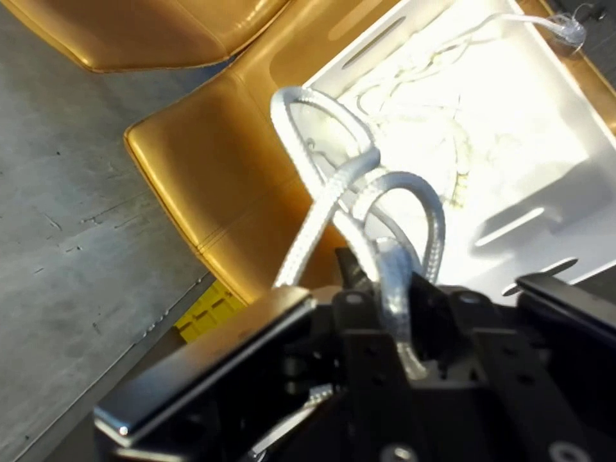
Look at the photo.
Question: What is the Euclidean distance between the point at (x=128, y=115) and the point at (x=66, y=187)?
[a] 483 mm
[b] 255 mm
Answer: b

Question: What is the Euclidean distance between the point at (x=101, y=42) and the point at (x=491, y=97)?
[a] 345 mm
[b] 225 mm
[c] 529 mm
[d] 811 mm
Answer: c

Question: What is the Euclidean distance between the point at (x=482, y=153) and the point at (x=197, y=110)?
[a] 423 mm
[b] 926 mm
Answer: a

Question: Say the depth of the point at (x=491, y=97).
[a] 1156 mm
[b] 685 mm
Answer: b

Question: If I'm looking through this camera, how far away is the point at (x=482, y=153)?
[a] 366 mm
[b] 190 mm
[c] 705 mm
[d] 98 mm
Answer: c

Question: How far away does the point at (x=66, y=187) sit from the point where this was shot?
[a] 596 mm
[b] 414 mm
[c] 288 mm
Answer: a

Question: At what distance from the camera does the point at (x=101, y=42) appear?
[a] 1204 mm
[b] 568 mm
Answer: b

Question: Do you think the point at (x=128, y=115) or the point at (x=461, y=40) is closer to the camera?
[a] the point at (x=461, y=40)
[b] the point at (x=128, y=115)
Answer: a

